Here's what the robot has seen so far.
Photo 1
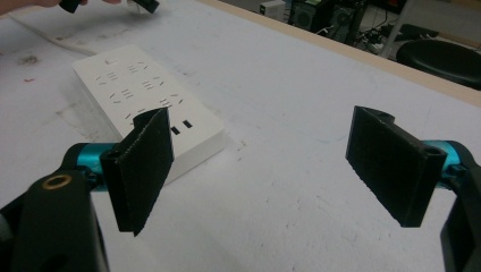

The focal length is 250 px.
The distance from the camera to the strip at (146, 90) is 28 cm.
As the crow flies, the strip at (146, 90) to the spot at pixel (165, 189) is 12 cm.
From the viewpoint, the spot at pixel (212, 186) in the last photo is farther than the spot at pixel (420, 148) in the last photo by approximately 16 cm.
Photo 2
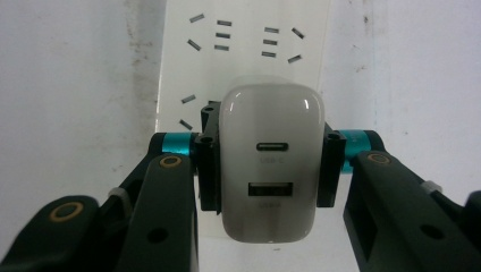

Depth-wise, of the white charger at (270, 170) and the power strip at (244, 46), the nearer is the white charger.
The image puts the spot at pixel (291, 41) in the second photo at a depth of 13 cm.
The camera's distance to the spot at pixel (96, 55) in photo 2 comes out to 15 cm.
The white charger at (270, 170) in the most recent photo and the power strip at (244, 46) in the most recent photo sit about 7 cm from each other.
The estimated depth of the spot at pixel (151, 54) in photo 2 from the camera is 16 cm.
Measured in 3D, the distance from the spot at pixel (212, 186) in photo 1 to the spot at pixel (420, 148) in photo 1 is 18 cm.
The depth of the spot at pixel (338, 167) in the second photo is 9 cm.
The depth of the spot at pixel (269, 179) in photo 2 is 9 cm.
